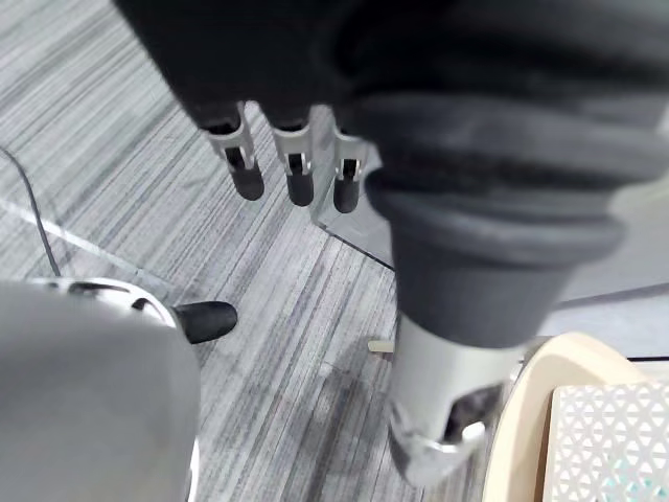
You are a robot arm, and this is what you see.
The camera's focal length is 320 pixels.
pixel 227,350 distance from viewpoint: 22.6 in
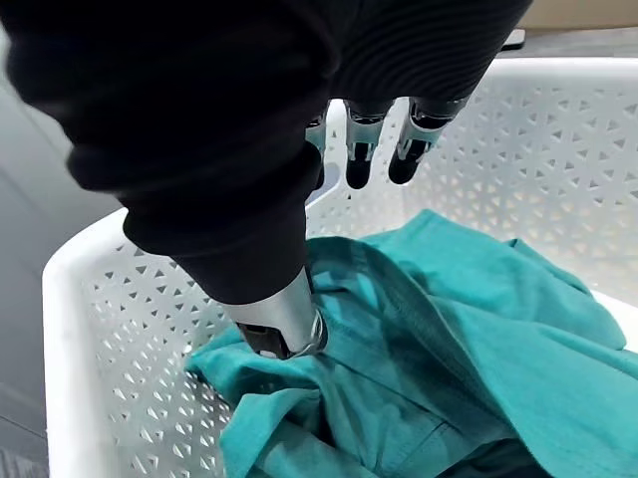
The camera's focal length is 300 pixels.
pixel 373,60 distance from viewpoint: 2.7 in
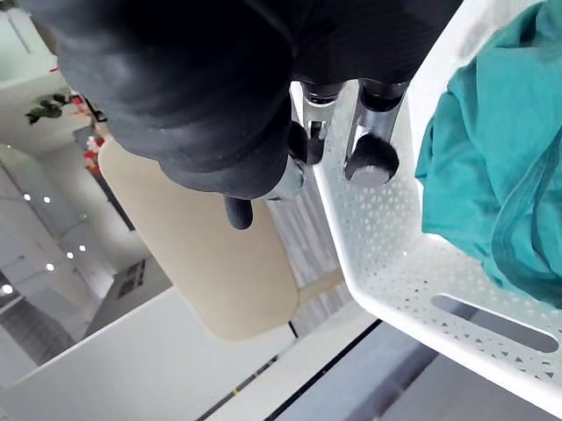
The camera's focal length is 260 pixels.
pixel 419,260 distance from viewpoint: 12.2 in
